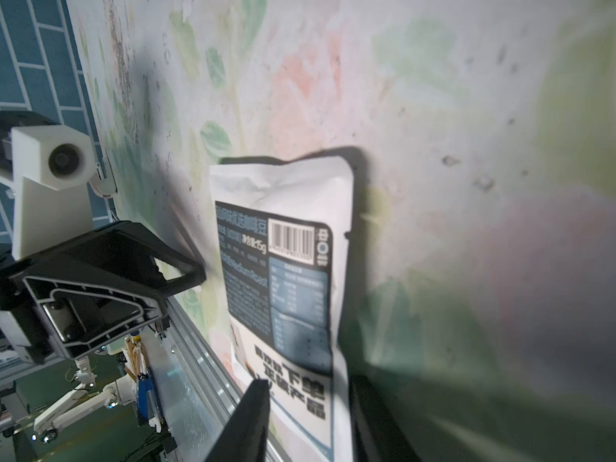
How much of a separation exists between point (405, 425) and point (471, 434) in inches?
0.83

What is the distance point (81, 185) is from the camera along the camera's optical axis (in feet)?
0.611

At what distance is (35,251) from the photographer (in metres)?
0.173

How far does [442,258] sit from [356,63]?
53mm

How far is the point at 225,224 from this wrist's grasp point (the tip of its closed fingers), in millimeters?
77

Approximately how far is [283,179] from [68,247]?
0.596ft

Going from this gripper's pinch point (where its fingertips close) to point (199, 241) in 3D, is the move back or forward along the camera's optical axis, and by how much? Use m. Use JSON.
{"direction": "forward", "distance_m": 0.101}

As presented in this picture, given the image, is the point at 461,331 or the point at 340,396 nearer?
the point at 461,331

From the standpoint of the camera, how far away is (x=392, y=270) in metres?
0.076

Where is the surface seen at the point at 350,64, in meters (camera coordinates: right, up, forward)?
(0.012, 0.043, 0.073)

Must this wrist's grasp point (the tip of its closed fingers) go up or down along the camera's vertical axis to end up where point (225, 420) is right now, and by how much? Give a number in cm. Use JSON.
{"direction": "down", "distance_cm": 11.8}

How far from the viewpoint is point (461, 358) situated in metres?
0.066

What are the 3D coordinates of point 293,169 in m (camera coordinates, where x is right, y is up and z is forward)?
(-0.005, 0.020, 0.093)

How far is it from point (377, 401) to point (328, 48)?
0.099m

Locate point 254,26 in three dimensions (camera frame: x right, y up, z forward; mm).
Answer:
(-20, 72, 100)

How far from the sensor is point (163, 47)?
0.564 ft

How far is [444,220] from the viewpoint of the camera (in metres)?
0.063

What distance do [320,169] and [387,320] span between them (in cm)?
4.9

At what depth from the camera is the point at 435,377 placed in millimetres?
72

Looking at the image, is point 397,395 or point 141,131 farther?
point 141,131

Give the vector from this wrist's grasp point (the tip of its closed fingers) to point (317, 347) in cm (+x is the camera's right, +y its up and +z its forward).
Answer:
(0.5, 1.4, 0.0)

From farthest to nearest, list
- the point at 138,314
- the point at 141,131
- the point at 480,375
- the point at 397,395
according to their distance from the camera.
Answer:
the point at 141,131 → the point at 138,314 → the point at 397,395 → the point at 480,375

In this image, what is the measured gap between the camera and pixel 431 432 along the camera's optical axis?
0.077m

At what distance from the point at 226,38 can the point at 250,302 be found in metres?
0.112

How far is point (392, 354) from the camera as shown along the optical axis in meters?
0.082

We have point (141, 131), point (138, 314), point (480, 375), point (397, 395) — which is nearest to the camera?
point (480, 375)
